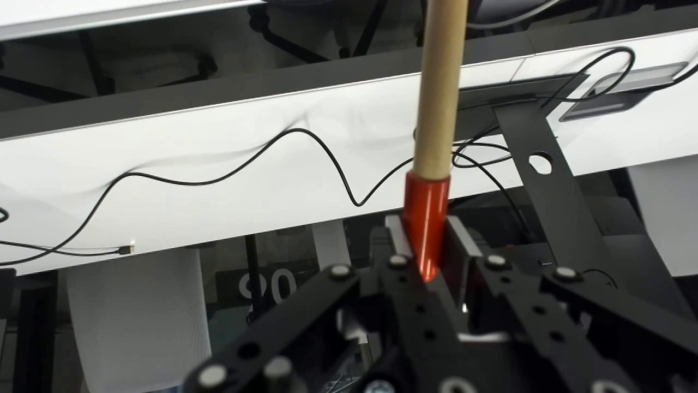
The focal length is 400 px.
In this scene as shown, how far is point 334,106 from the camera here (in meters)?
0.590

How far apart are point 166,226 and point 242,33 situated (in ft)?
2.613

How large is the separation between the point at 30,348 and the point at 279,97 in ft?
8.023

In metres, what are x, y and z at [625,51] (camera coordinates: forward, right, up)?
(0.601, 0.416, 0.217)

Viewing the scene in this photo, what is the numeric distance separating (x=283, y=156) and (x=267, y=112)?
0.157 m

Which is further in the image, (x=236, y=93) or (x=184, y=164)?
(x=184, y=164)

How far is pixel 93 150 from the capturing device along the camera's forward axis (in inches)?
23.17

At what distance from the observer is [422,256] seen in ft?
0.530

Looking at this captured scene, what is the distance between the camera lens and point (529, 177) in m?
0.615

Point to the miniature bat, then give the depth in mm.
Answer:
(435,142), 150 mm

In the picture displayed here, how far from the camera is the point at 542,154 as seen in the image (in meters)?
0.633

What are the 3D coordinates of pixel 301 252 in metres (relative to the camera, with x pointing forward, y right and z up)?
(4.979, -0.587, -0.702)

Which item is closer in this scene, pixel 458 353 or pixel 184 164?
pixel 458 353

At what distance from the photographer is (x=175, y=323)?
141.6 cm

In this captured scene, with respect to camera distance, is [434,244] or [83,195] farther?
[83,195]

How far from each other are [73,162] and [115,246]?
51.6 centimetres

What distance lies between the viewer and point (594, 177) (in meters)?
1.359

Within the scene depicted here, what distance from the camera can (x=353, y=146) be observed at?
0.737m
